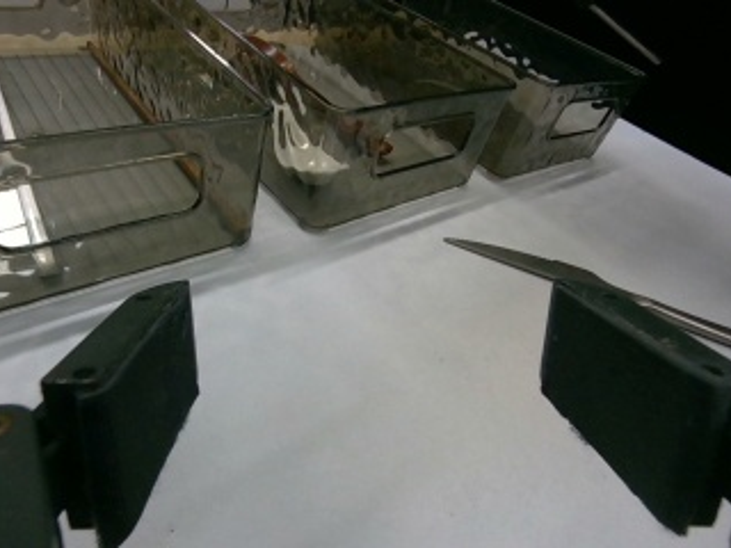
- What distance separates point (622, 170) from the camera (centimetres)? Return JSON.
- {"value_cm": 47}
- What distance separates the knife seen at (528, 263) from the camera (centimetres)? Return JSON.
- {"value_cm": 32}
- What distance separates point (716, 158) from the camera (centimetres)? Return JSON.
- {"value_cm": 62}
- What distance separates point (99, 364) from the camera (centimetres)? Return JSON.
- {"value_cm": 6}
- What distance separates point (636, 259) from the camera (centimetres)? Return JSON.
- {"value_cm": 36}
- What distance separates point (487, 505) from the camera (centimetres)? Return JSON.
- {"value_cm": 19}
